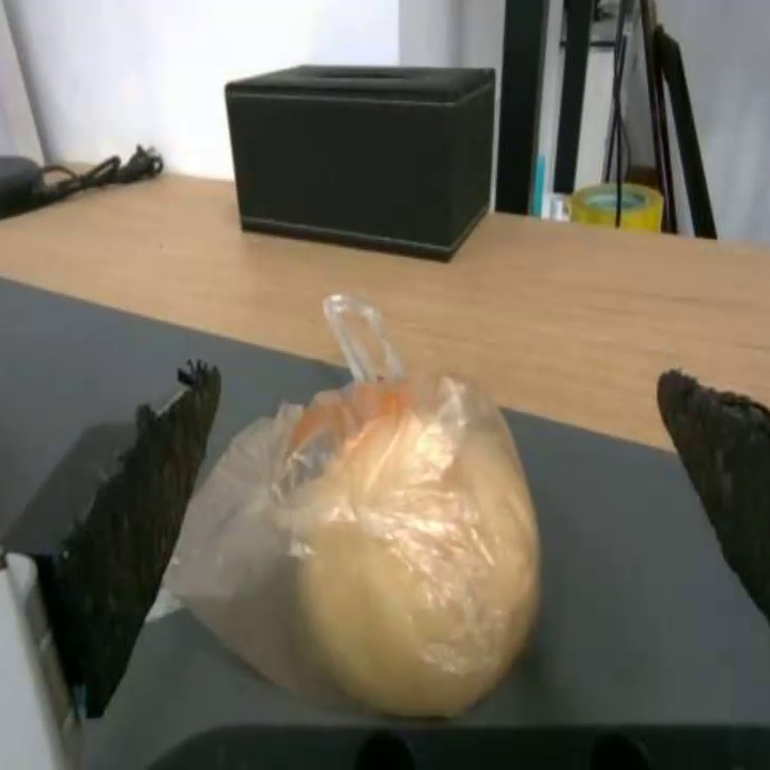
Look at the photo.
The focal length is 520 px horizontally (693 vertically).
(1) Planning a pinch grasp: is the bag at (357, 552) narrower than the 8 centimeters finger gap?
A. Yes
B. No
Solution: B.
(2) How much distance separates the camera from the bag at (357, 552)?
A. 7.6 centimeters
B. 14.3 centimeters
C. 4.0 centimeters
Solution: B.
